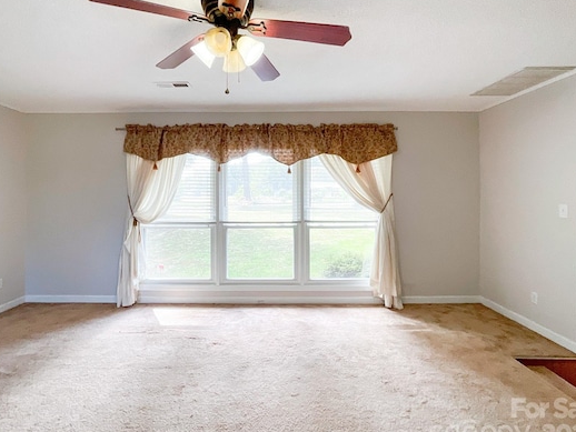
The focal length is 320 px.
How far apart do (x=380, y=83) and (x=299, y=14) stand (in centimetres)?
150

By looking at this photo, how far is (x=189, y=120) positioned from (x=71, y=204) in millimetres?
1879

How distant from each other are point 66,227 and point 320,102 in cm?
359

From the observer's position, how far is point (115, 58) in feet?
7.63

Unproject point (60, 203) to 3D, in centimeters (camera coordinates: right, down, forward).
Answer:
(-296, -16, 393)

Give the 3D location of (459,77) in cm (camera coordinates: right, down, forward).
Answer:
(155, -127, 289)

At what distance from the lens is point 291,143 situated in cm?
390

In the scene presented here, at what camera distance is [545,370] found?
2.91 meters

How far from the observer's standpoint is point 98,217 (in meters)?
3.96

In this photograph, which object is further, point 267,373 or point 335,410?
point 267,373

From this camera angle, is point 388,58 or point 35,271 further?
point 35,271

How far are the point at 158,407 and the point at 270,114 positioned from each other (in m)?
3.21

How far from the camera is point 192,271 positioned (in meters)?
4.10

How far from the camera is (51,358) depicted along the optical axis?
105 inches

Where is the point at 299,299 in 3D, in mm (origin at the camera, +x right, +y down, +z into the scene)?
(134, 1055, 4146)

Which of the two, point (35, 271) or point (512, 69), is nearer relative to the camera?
point (512, 69)

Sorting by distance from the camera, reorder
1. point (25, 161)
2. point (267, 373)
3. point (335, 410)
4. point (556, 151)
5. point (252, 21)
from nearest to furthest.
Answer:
point (252, 21)
point (335, 410)
point (267, 373)
point (556, 151)
point (25, 161)

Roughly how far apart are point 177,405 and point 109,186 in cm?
289

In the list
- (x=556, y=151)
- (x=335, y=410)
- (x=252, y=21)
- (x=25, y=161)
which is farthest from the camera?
(x=25, y=161)

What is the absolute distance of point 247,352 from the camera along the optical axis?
9.43 feet

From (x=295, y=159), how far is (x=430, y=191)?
5.87 ft

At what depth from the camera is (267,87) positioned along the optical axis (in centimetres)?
311

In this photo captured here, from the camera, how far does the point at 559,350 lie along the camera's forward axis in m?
3.07
